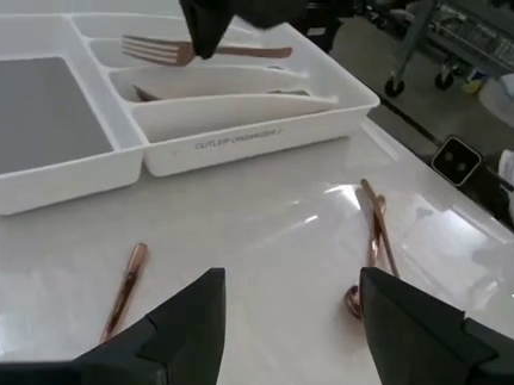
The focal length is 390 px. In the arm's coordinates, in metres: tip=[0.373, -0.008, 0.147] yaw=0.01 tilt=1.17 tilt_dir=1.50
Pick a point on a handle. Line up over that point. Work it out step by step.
Handle: pixel (124, 292)
Where the gripper would land: below the picture
Gap right in the picture ≈ -0.080 m
Gap up in the picture ≈ 0.088 m
Picture right, in the arm's axes = (cos(yaw), sin(yaw)) = (cos(0.01), sin(0.01)) = (1.000, 0.010)
Picture up, in the arm's axes = (-sin(yaw), cos(yaw)) = (-0.010, 1.000)
Move = gap right × picture right + gap up × picture up = -0.080 × (1.000, 0.010) + 0.088 × (-0.010, 1.000) = (-0.081, 0.087) m
New position = tip + move = (0.373, -0.008) + (-0.081, 0.087) = (0.292, 0.079) m
Distance to move = √((-0.081)² + 0.087²) = 0.119 m
Already lined up (within 0.02 m)? 0.119 ≥ 0.02, so no
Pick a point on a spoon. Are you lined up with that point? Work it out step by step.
Spoon: pixel (372, 233)
Where the gripper would land: below the picture
Gap right in the picture ≈ 0.118 m
Gap up in the picture ≈ 0.183 m
Picture right, in the arm's axes = (cos(yaw), sin(yaw)) = (cos(0.01), sin(0.01)) = (1.000, 0.010)
Picture up, in the arm's axes = (-sin(yaw), cos(yaw)) = (-0.010, 1.000)
Move = gap right × picture right + gap up × picture up = 0.118 × (1.000, 0.010) + 0.183 × (-0.010, 1.000) = (0.116, 0.184) m
New position = tip + move = (0.373, -0.008) + (0.116, 0.184) = (0.489, 0.176) m
Distance to move = √(0.116² + 0.184²) = 0.218 m
Lined up (within 0.02 m)? 0.218 ≥ 0.02, so no
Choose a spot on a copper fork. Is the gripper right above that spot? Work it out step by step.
Copper fork: pixel (149, 50)
Where the gripper would land: below the picture
Gap right in the picture ≈ -0.117 m
Gap up in the picture ≈ 0.341 m
Picture right, in the arm's axes = (cos(yaw), sin(yaw)) = (cos(0.01), sin(0.01)) = (1.000, 0.010)
Picture up, in the arm's axes = (-sin(yaw), cos(yaw)) = (-0.010, 1.000)
Move = gap right × picture right + gap up × picture up = -0.117 × (1.000, 0.010) + 0.341 × (-0.010, 1.000) = (-0.120, 0.340) m
New position = tip + move = (0.373, -0.008) + (-0.120, 0.340) = (0.253, 0.332) m
Distance to move = √((-0.120)² + 0.340²) = 0.361 m
Lined up (within 0.02 m)? 0.361 ≥ 0.02, so no
